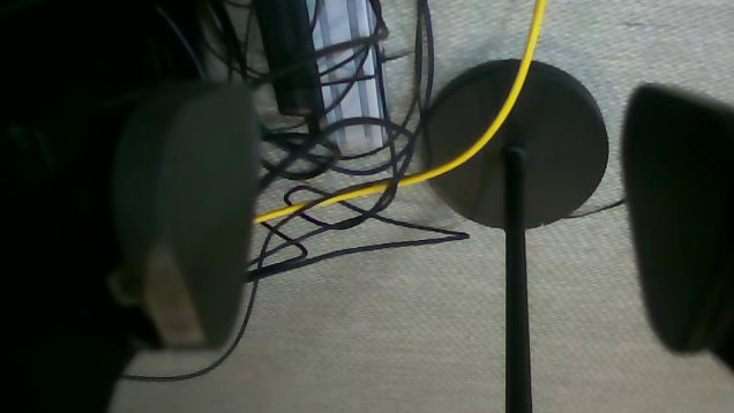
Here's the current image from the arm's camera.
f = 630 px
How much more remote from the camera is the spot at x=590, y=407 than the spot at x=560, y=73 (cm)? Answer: Approximately 36.8 centimeters
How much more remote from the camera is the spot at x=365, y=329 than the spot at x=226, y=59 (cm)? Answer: Approximately 26.3 centimeters
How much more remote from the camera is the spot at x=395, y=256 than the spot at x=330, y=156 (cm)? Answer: Approximately 11.8 centimeters
